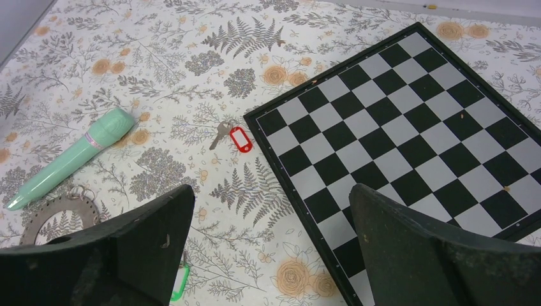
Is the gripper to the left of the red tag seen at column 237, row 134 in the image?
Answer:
No.
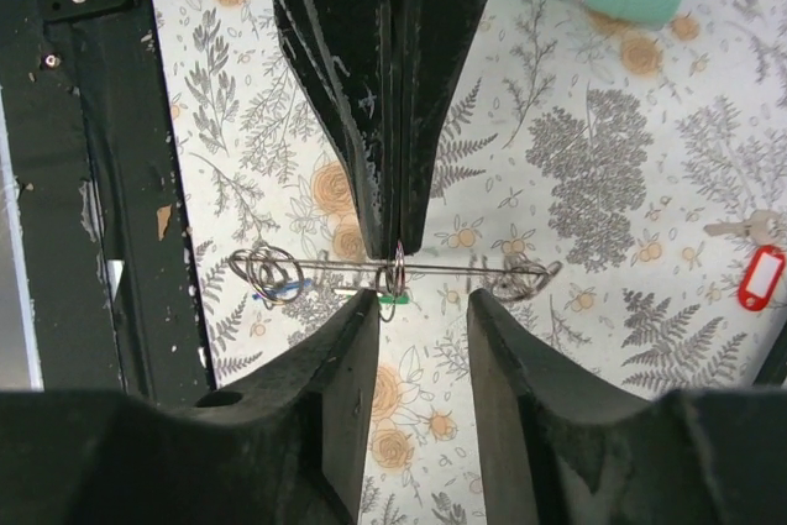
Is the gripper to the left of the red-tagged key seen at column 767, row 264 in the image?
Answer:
Yes.
